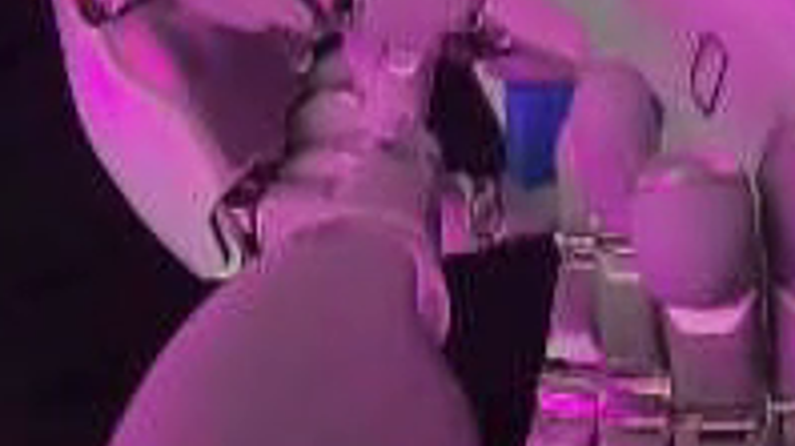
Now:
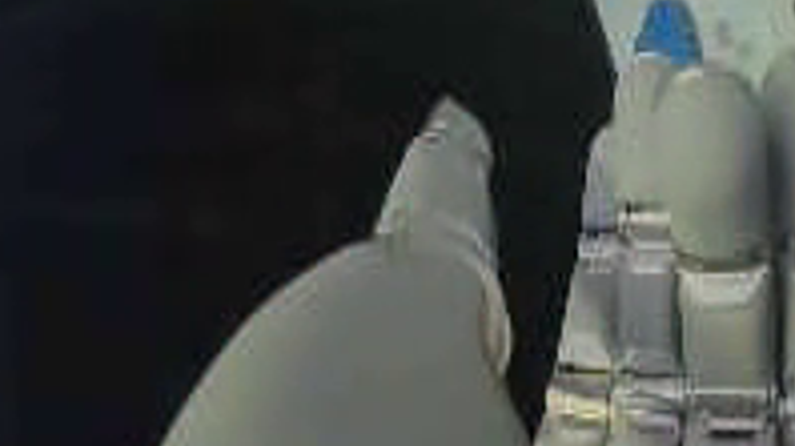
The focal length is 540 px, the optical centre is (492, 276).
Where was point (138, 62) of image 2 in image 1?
[60, 285]
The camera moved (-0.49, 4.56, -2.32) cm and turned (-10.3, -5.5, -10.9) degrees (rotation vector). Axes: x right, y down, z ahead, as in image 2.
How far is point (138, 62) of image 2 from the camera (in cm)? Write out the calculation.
In image 1: (60, 285)
Lens distortion: too large to triangulate
Depth ≈ 76.1 cm
